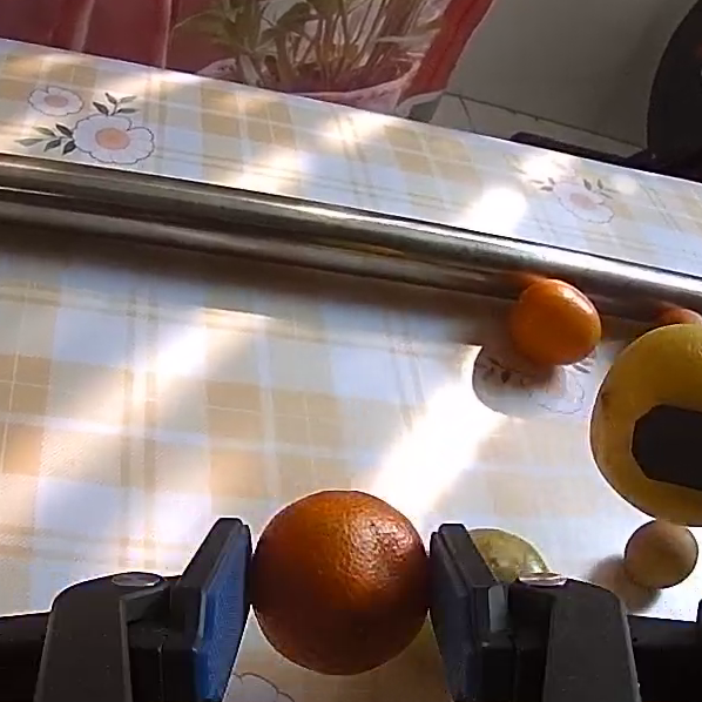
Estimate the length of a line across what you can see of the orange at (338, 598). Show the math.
True span ≈ 3.0 cm
Edges: (338, 491), (338, 674)
Span in the image = 674 − 491 = 183 px
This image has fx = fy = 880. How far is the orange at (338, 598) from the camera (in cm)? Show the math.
Distance from the camera = focal length × true span / span in the image = 880 × 3.0 / 183 = 14.4 cm
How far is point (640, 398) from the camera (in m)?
0.217
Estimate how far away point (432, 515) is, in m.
0.303
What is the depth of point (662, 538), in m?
0.299
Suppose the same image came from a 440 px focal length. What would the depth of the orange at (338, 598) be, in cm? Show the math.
Distance from the camera = focal length × true span / span in the image = 440 × 3.0 / 183 = 7.2 cm
